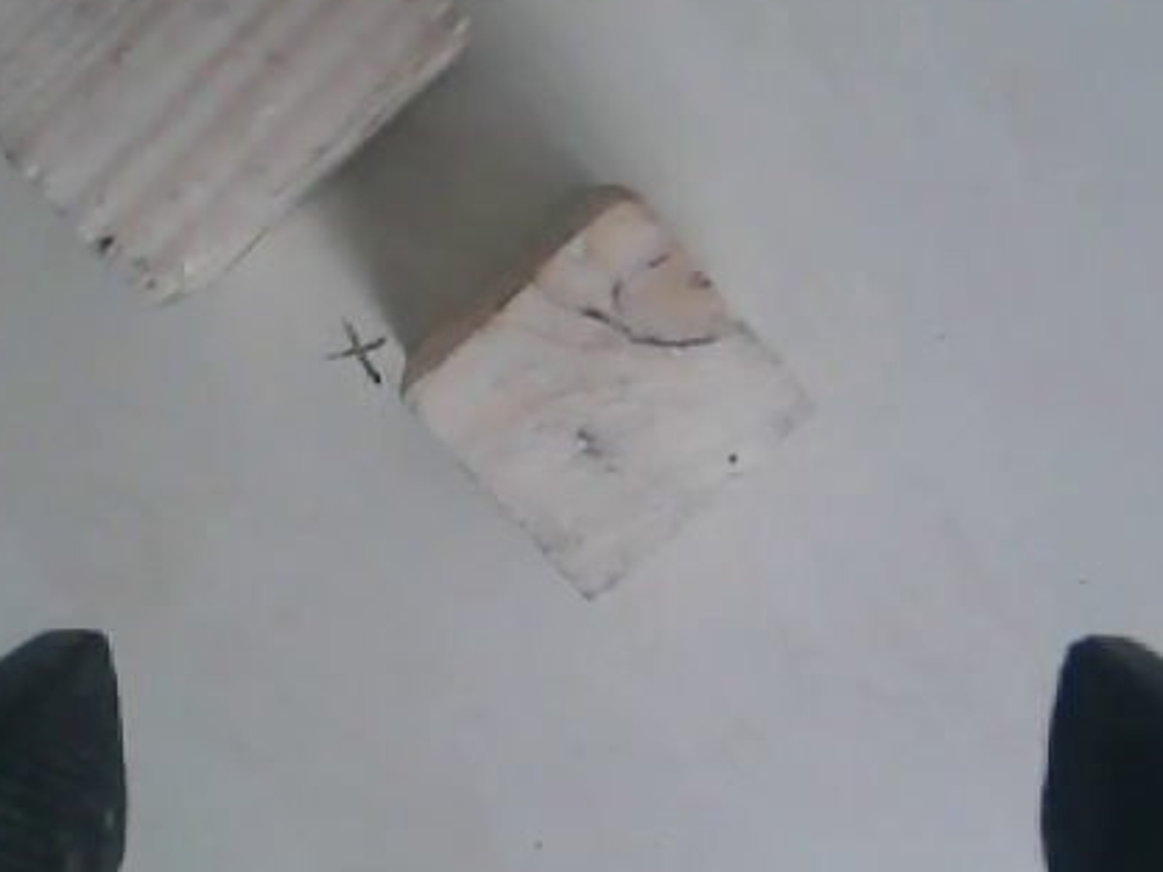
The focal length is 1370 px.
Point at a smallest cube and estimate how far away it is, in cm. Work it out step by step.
Position in the image: (608, 381)
Edge pixels: (487, 491), (718, 288)
Size in pixels = √((718 - 487)² + (491 - 288)²) = 308 px
Real size ≈ 3.9 cm
Depth = focal length × real size / size in pixels = 1370 × 3.9 / 308 = 17.3 cm
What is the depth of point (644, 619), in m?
0.220
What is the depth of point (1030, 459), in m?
0.222
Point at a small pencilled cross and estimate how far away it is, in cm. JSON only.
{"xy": [356, 350], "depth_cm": 21.0}
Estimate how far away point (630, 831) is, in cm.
22.4
